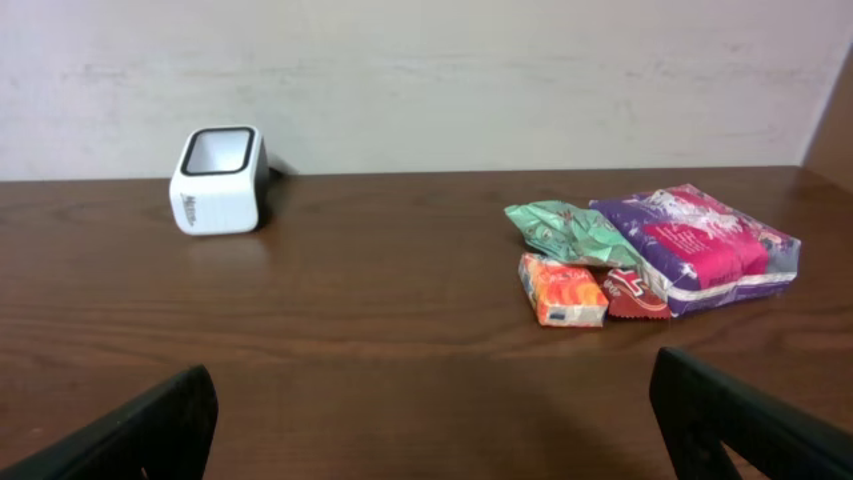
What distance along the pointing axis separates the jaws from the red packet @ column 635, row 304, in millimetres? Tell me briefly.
Something like 215mm.
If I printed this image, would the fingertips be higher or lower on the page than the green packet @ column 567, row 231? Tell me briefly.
In the image, the fingertips appear lower than the green packet @ column 567, row 231.
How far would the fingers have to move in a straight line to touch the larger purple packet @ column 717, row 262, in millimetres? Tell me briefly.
That's about 329mm.
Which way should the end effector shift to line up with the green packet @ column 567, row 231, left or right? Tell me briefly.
Looks like right.
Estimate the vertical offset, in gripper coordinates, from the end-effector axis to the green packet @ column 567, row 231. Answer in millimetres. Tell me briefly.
It's 80mm down.
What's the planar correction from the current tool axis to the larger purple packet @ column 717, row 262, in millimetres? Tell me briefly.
Go 227mm right and 83mm down.
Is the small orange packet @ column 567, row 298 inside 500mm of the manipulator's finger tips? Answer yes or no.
yes
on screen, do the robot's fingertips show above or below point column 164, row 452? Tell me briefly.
In the picture, the robot's fingertips are above point column 164, row 452.
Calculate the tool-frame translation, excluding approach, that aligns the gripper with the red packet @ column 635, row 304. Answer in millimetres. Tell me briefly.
The gripper should go 165mm right and 116mm down.
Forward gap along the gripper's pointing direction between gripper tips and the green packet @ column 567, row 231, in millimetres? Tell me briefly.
Roughly 274mm.
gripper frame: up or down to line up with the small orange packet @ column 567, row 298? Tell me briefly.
Move the gripper down.
